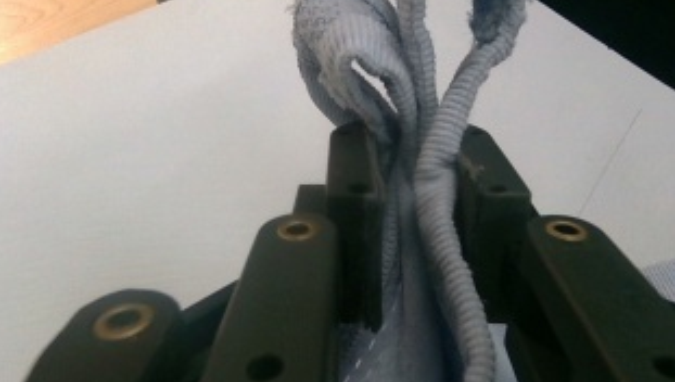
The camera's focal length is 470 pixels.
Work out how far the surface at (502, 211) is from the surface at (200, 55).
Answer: The distance of the surface at (502, 211) from the surface at (200, 55) is about 26.8 cm.
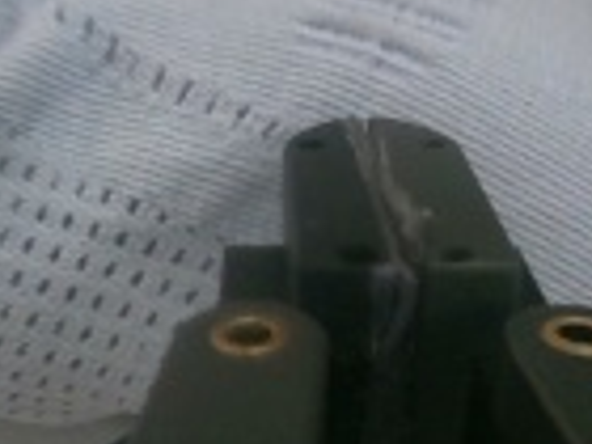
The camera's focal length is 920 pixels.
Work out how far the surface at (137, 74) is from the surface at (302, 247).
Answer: The distance of the surface at (137, 74) from the surface at (302, 247) is about 5.9 cm.
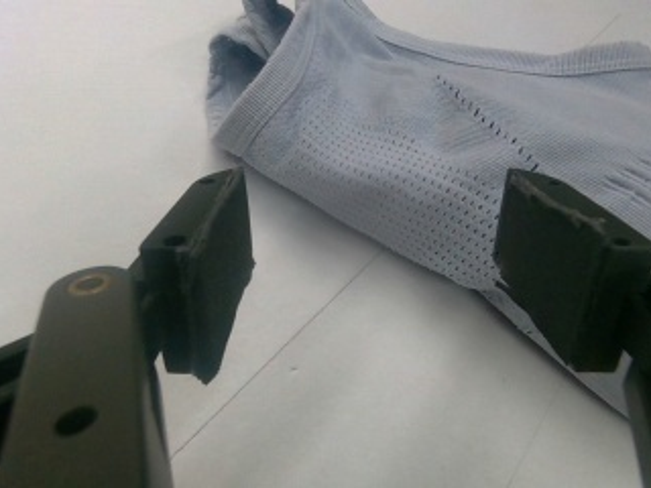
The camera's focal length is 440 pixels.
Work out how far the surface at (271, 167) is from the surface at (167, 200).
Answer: The distance of the surface at (271, 167) from the surface at (167, 200) is about 4.7 cm.
